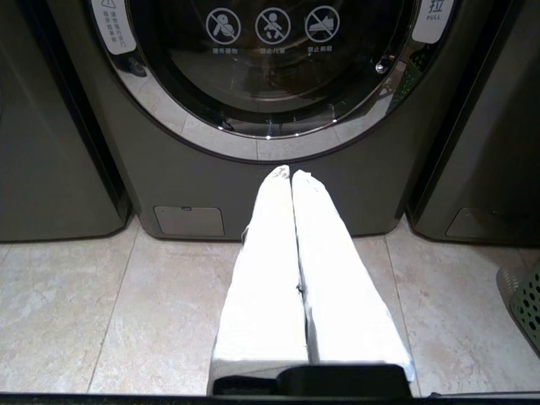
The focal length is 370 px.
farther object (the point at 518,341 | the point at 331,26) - The point at 518,341
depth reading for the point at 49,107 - 65.7 centimeters
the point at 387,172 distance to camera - 78.2 centimeters
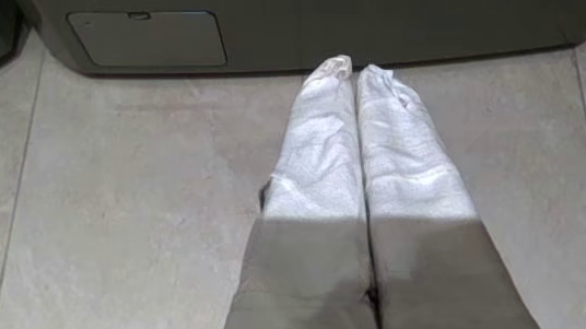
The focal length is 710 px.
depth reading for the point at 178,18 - 74.2 centimeters
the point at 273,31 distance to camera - 77.0 centimeters
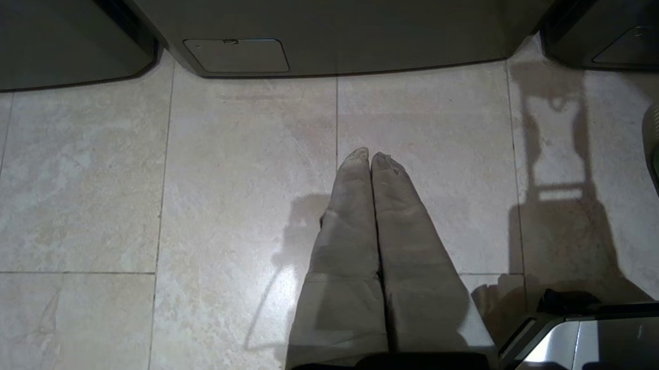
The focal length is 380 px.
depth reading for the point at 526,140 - 69.8 centimeters
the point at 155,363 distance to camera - 67.3 centimeters
